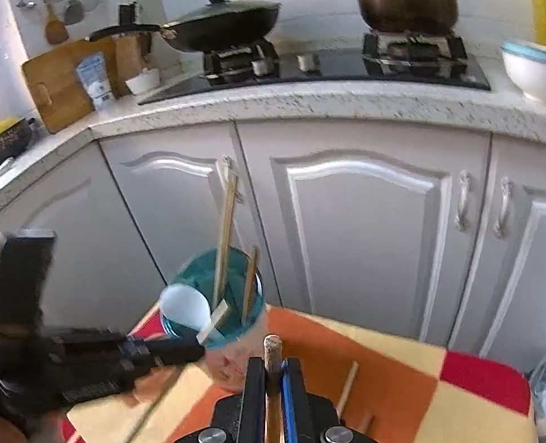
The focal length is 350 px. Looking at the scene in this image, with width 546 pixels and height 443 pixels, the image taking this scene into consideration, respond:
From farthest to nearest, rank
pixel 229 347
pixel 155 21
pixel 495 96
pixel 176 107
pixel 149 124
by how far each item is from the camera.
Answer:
1. pixel 155 21
2. pixel 149 124
3. pixel 176 107
4. pixel 495 96
5. pixel 229 347

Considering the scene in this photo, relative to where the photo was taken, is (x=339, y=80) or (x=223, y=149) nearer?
(x=339, y=80)

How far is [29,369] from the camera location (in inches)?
5.57

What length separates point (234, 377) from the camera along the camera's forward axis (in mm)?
373

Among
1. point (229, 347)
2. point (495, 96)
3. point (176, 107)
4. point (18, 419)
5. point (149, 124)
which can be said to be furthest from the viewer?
point (149, 124)

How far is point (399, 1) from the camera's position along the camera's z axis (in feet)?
1.771

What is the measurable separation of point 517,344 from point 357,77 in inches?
25.91

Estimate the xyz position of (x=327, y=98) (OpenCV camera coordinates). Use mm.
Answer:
(83, -192, 504)

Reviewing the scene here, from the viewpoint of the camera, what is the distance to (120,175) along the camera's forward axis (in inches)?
35.07

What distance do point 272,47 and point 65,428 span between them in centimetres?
92.6

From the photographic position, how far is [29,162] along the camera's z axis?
690mm

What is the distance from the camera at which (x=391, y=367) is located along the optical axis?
0.384 meters

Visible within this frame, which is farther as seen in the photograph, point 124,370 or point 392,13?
point 392,13

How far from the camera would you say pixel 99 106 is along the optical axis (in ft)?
3.354

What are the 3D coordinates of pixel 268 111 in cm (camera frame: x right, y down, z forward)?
(-0.6, -18.7, 56.4)

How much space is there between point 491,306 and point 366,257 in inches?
11.44

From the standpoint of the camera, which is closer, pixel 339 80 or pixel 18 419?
pixel 18 419

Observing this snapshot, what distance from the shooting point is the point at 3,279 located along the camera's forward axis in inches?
5.65

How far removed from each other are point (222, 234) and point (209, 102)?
0.320m

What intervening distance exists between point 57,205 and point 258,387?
0.862 meters

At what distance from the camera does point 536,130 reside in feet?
1.204

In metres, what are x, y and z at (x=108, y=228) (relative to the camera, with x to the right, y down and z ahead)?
(-0.470, 0.008, 0.913)

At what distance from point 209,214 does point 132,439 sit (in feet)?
1.822
